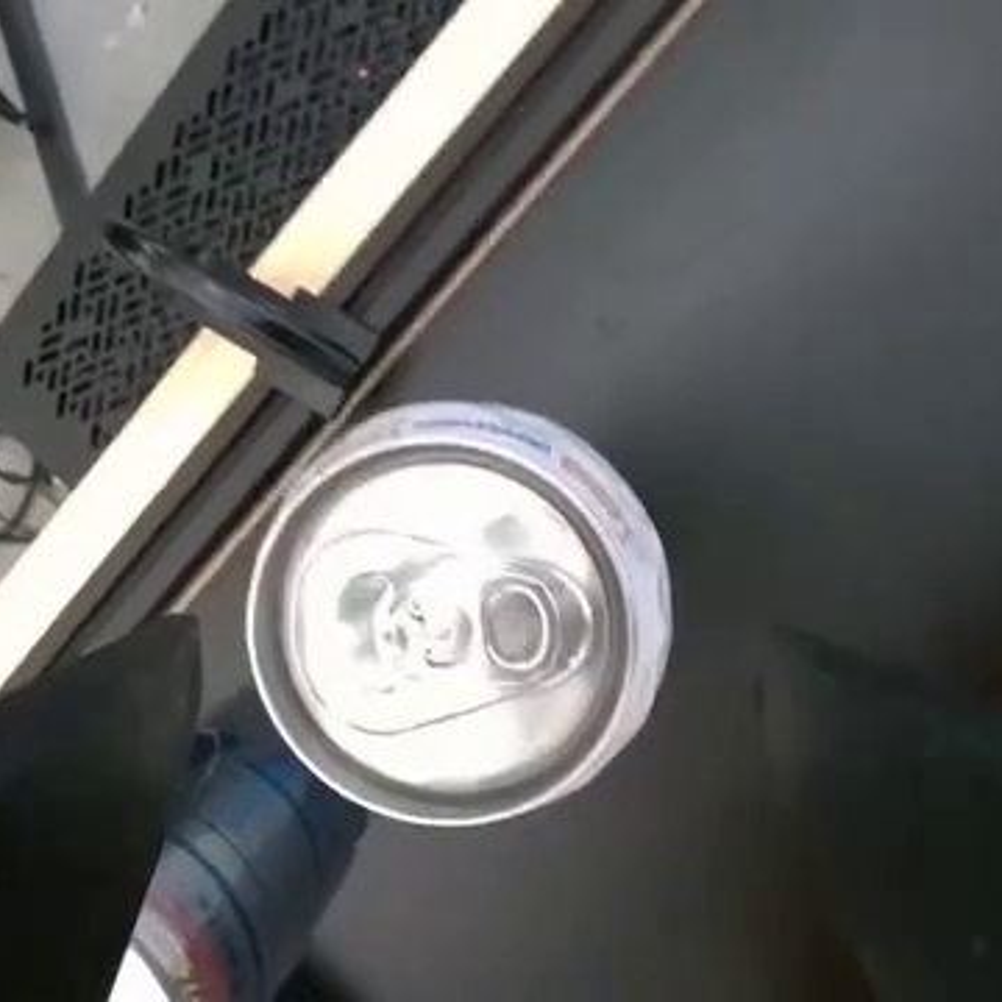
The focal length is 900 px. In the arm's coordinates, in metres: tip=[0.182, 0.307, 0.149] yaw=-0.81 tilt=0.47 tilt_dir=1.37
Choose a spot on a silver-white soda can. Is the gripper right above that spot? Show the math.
Silver-white soda can: pixel (460, 622)
Going straight down, the gripper lands at: (502, 653)
Gap right in the image: about -0.005 m
Gap up in the image: about 0.005 m
Image right, in the arm's axes = (cos(yaw), sin(yaw)) = (cos(-0.81), sin(-0.81)) = (0.689, -0.724)
Image up, in the arm's axes = (-sin(yaw), cos(yaw)) = (0.724, 0.689)
Move = gap right * image right + gap up * image up = -0.005 * (0.689, -0.724) + 0.005 * (0.724, 0.689) = (0.000, 0.007) m
New position = tip + move = (0.182, 0.307) + (0.000, 0.007) = (0.182, 0.314) m
Length of the move = sqrt(0.000^2 + 0.007^2) = 0.007 m
Lined up (within 0.02 m)? 0.007 < 0.02, so yes
